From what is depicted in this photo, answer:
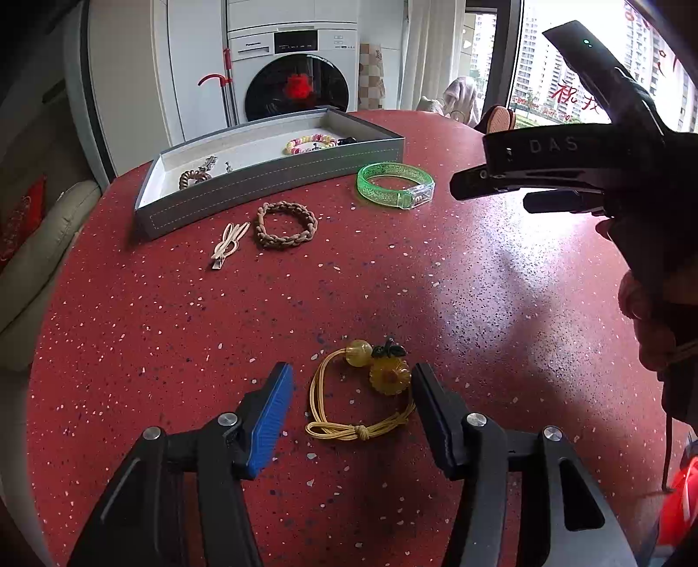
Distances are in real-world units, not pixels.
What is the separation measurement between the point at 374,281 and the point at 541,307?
0.400ft

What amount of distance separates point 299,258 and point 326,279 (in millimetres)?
27

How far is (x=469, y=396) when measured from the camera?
0.12m

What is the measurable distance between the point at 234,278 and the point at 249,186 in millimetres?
101

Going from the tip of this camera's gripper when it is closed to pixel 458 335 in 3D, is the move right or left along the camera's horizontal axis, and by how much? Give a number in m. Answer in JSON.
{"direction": "right", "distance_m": 0.060}

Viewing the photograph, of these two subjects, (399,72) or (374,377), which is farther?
(399,72)

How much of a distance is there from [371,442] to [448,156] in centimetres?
36.1

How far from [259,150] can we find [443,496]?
40.6 cm

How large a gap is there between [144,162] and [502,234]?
43.04 inches

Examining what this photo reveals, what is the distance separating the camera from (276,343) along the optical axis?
0.14 meters

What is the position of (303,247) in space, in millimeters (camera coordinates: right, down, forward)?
(-34, -36, 186)

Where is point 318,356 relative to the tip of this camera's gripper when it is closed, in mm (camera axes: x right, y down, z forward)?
(-17, -5, 4)

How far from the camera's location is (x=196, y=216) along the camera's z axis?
8.18 inches

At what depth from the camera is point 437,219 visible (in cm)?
21.4

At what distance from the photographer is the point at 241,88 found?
822 millimetres

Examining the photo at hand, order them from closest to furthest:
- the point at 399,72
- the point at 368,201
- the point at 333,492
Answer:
the point at 333,492
the point at 368,201
the point at 399,72

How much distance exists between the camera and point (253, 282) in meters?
0.17

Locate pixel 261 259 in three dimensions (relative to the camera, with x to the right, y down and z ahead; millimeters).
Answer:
(-63, -27, 178)

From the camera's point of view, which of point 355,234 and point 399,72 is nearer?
point 355,234

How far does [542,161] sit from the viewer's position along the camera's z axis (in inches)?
3.07

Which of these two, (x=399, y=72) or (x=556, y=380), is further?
(x=399, y=72)

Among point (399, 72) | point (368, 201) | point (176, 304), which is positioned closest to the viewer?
point (176, 304)

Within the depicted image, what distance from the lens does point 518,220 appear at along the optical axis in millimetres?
226

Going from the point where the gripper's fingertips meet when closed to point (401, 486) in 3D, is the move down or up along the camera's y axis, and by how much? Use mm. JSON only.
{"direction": "down", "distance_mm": 46}

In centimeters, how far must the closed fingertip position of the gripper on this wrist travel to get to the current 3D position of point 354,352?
1.0

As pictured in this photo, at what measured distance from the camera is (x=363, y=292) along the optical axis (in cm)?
16.1

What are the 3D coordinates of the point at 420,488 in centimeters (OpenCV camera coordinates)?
(3.0, 8.2, 9.3)
